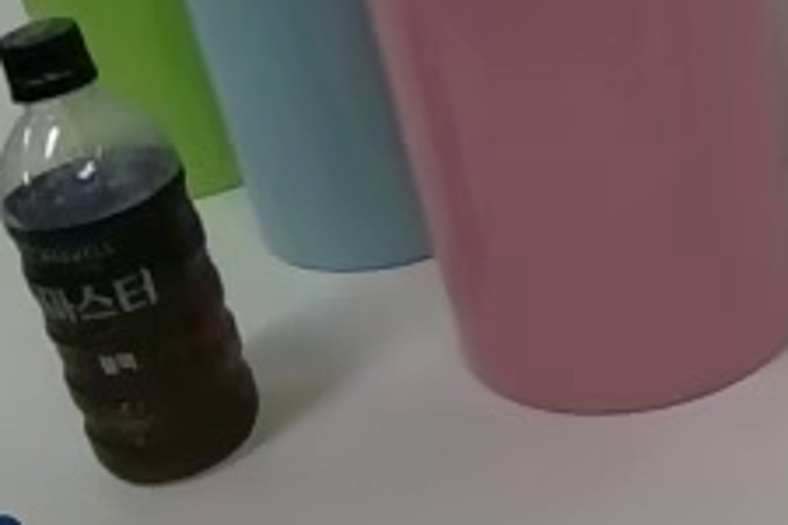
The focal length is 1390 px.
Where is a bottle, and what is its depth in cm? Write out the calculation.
Position in the image: (124, 267)
Edge pixels: (25, 24), (201, 470)
Span in pixels = sqrt((201 - 25)^2 + (470 - 24)^2) = 479 px
Physical span ≈ 18.6 cm
Distance from the camera = focal length * physical span / span in pixels = 1390 * 18.6 / 479 = 54.0 cm
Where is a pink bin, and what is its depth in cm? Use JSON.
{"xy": [586, 78], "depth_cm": 47.7}
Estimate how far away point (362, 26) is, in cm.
62.2
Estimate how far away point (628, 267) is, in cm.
51.0
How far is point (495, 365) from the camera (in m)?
0.555
